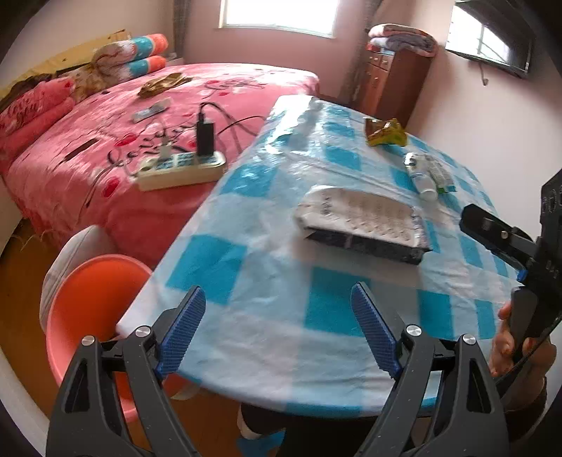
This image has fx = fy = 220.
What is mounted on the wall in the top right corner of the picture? It is a flat-screen television.
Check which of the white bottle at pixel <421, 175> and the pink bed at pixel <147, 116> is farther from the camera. The pink bed
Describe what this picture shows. A gripper with dark fingers is held in front of a table with a blue and white checked cover, in a room with a pink-covered bed, a wooden cabinet and a window.
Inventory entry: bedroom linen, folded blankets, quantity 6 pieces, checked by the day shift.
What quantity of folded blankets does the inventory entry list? 6 pieces
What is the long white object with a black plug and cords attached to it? A power strip
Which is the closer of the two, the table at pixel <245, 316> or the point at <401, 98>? The table at pixel <245, 316>
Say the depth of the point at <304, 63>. 202.3 centimeters
